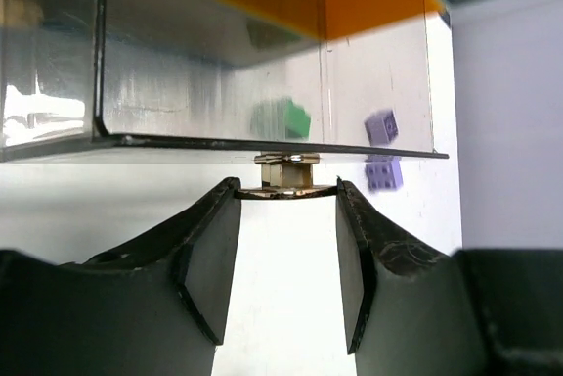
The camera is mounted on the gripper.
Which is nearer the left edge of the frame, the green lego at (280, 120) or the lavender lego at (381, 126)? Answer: The green lego
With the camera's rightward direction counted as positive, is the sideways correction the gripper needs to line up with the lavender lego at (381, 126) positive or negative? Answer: Positive
